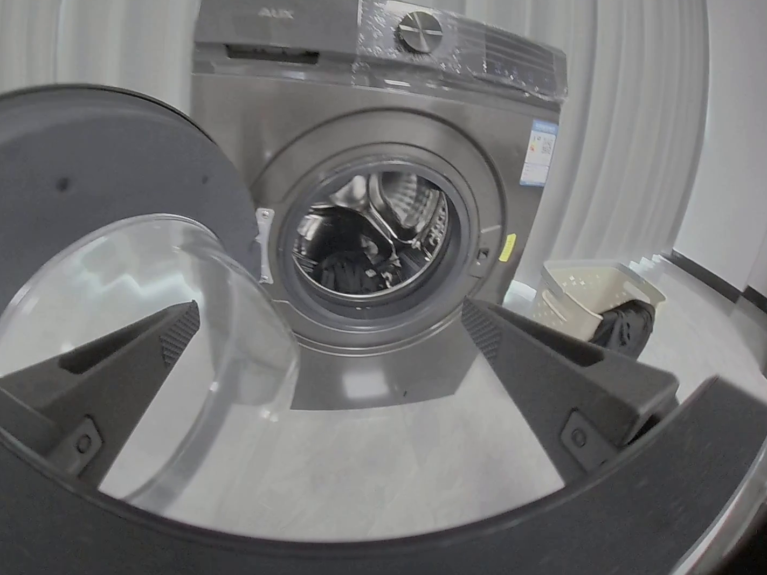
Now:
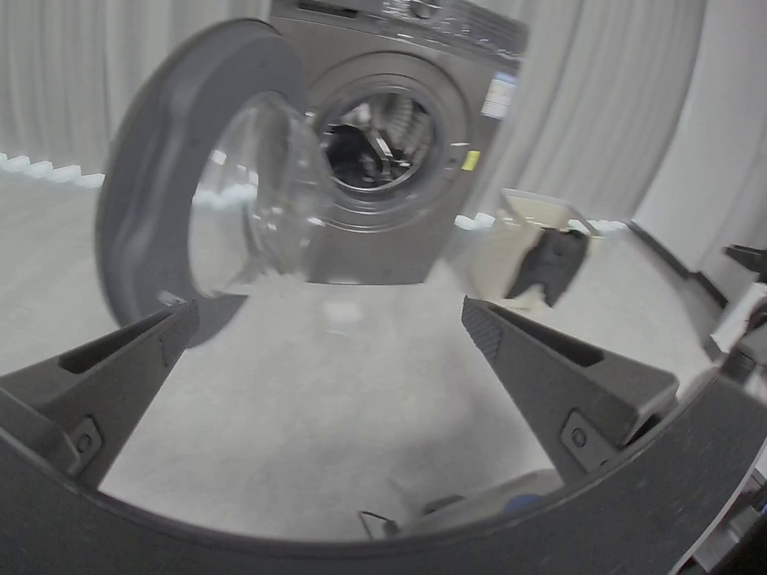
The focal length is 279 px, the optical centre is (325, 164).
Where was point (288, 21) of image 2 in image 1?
[217, 80]
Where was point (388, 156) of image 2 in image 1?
[396, 238]
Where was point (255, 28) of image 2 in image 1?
[42, 106]
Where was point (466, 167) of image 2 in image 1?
[502, 257]
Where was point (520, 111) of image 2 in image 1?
[554, 158]
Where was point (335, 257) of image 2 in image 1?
[332, 384]
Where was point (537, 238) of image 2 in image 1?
[596, 328]
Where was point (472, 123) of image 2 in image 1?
[507, 196]
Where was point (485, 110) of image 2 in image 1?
[525, 177]
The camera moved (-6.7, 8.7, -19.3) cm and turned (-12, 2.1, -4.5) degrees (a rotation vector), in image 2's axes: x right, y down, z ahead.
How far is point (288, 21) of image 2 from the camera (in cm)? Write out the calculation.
Match in image 1: (217, 80)
Lens distortion: too large to triangulate
Estimated depth ≈ 50.1 cm
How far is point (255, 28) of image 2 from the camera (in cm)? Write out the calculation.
Match in image 1: (42, 106)
Lens distortion: too large to triangulate
Estimated depth ≈ 27.8 cm
